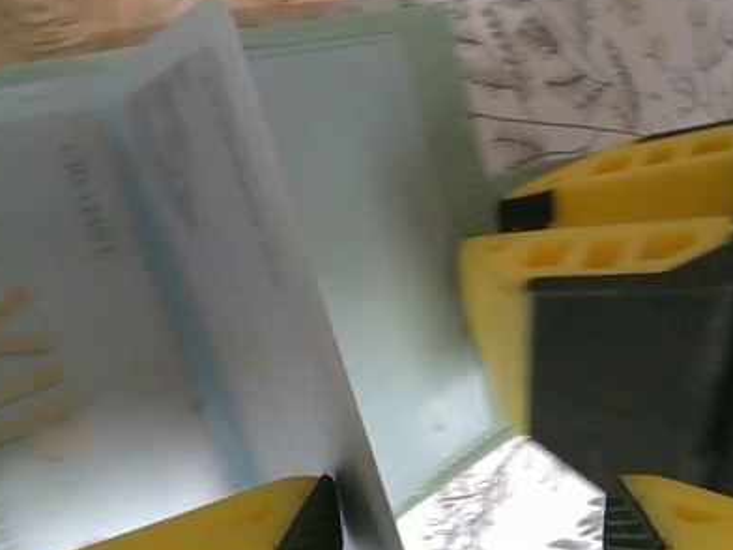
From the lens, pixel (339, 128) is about 15 cm away.
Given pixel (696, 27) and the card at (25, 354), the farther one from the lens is pixel (696, 27).
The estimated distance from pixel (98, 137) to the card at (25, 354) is 4 cm.
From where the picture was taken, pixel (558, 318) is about 12 cm away.
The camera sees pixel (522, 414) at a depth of 14 cm.
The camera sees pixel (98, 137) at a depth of 12 cm.
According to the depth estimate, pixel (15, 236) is 11 cm from the camera.
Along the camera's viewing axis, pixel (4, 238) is 11 cm out.
